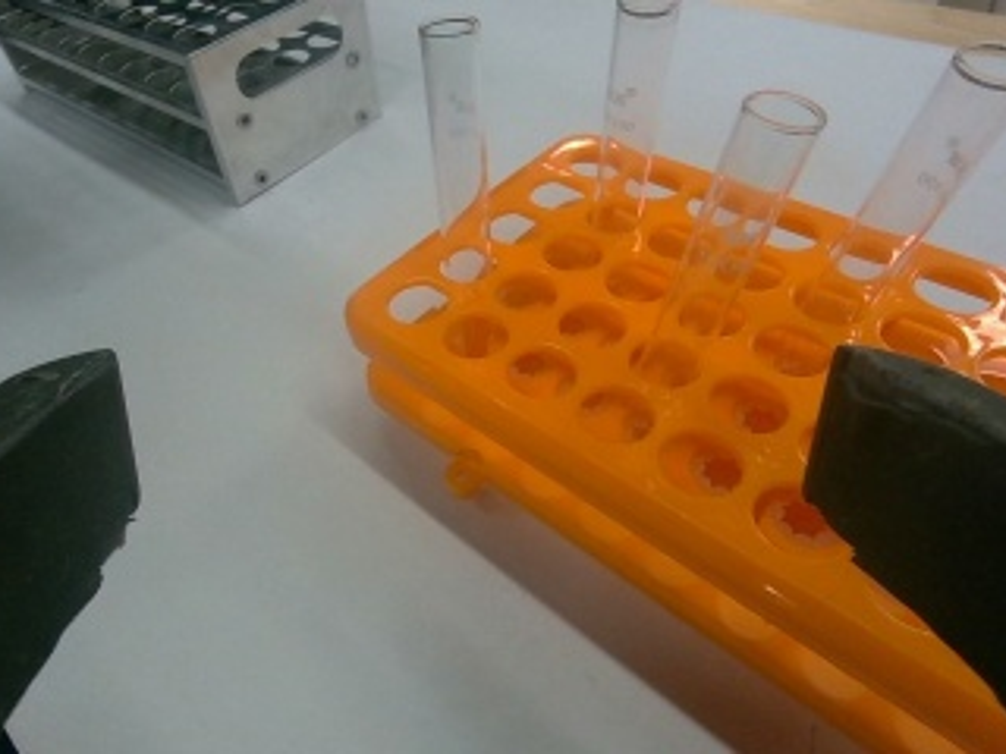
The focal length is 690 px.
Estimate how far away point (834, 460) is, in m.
0.081
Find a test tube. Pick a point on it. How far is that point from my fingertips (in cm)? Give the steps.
Where the fingertips would meet: pixel (474, 416), depth ~ 11.2 cm
Test tube: pixel (988, 83), depth ~ 12.5 cm
Ahead = object depth - fingertip depth = 12.5 - 11.2 = 1.3 cm
Right of the fingertips ~ 9.6 cm
Down from the fingertips ~ -6.1 cm
Distance = sqrt(ahead**2 + right**2 + down**2) = sqrt(1.3**2 + 9.6**2 + (-6.1)**2) = 11.4 cm
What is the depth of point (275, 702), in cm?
17.7
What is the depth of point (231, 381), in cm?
25.6
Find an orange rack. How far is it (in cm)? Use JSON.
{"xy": [655, 472], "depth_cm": 15.2}
